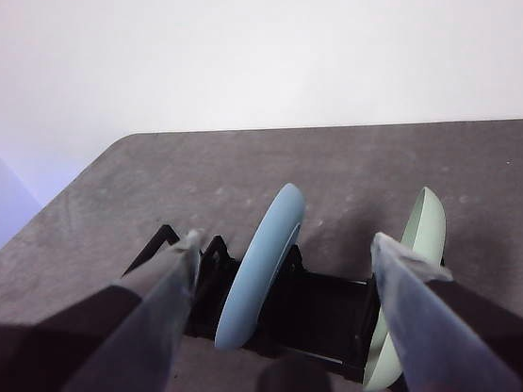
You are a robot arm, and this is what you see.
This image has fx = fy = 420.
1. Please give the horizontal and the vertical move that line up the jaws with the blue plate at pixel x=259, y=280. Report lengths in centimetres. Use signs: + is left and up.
[+2.5, -17.4]
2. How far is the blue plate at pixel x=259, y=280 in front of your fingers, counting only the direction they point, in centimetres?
21.8
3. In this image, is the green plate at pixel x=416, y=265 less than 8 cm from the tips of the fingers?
Yes
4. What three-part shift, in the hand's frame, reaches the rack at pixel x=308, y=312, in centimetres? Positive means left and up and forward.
[-2.7, -29.1, +31.2]
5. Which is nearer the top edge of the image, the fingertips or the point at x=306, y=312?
The fingertips
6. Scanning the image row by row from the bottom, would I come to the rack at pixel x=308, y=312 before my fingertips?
Yes
